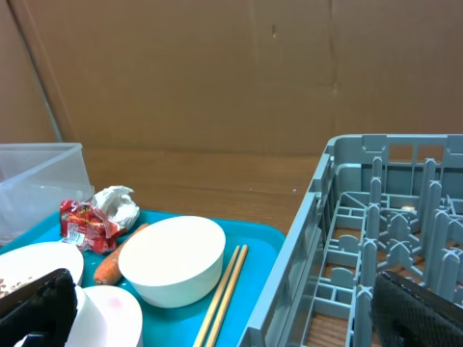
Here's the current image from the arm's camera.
**A card covers exactly one half of the image, left or right. Which half must it be if the red shiny snack wrapper is showing?**
right

**To keep a napkin apart from the red shiny snack wrapper, which side of the photo, left or right, should it be placed on?**
right

